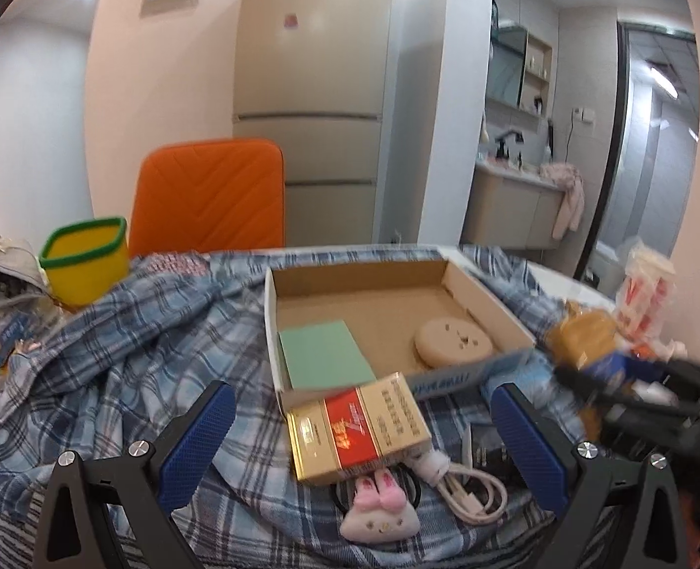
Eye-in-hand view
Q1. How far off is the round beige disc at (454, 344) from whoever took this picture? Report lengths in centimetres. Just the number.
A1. 28.3

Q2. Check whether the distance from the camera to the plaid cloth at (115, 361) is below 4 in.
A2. nope

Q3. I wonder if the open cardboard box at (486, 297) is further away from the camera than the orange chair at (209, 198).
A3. nope

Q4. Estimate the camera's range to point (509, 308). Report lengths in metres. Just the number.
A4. 0.335

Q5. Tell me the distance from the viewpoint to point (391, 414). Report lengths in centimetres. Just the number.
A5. 18.2

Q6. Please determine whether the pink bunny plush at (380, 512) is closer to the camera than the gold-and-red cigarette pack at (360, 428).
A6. yep

